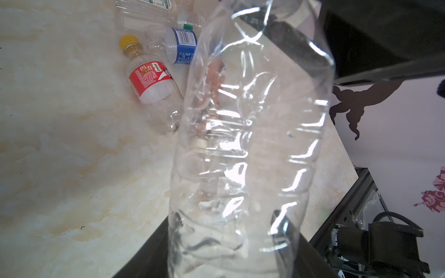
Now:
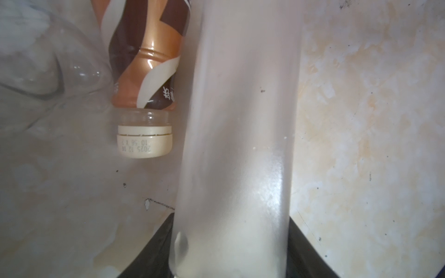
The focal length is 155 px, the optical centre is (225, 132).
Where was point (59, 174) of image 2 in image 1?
[157, 153]
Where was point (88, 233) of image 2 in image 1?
[164, 181]
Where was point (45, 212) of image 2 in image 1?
[149, 168]
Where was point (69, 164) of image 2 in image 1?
[161, 150]
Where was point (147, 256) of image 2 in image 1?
on the gripper
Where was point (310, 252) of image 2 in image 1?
on the gripper
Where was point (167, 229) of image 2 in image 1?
on the gripper
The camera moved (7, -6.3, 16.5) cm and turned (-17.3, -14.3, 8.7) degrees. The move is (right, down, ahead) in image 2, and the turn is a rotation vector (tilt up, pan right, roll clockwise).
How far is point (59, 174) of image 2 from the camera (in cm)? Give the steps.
Match in image 1: (157, 153)
Lens distortion: small
With the camera's turn undone = (157, 153) rotated by (17.3, 14.3, -8.7) degrees = (200, 113)
Parallax in x = 200 − 59 = 141 px
Pixels from centre = 200 − 225 = -25 px
Depth = (focal length × move right − pixels from centre × move ahead) ÷ parallax = (155 × 7 − (-25) × 16.5) ÷ 141 = (1085 − (-412.5)) ÷ 141 = 1497.5 ÷ 141 = 10.6 cm
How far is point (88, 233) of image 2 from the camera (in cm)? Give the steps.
Match in image 1: (164, 181)
Lens distortion: small, but non-square pixels can throw off triangulation
Estimated depth ≈ 10.8 cm
